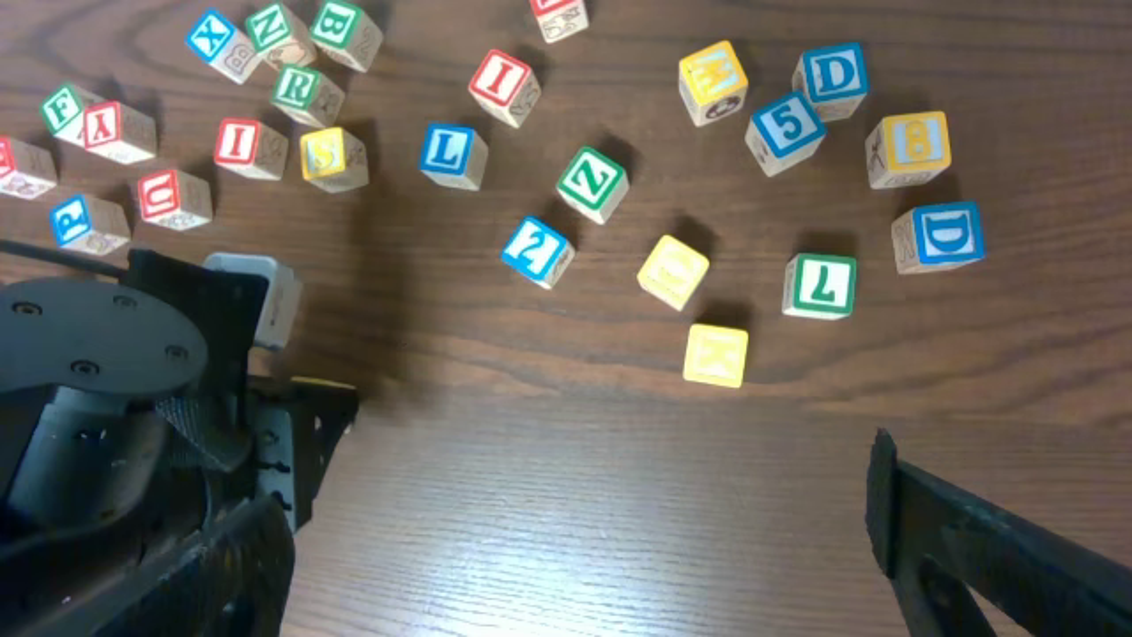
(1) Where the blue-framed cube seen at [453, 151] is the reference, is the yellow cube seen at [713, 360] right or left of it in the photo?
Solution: right
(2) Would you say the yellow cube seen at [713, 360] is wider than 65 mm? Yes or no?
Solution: no
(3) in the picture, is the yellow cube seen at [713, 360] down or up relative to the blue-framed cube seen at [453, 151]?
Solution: down
